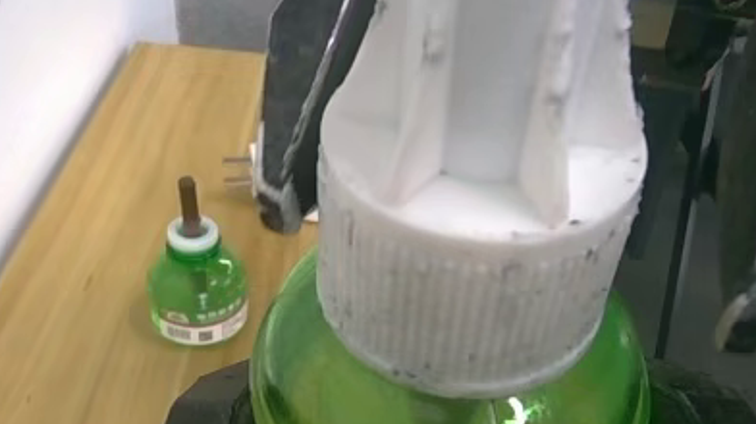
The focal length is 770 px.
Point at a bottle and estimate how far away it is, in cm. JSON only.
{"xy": [197, 282], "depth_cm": 33.5}
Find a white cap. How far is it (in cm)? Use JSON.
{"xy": [485, 147], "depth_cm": 5.7}
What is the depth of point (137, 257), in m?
0.40
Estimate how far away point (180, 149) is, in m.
0.48
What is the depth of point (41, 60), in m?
0.42
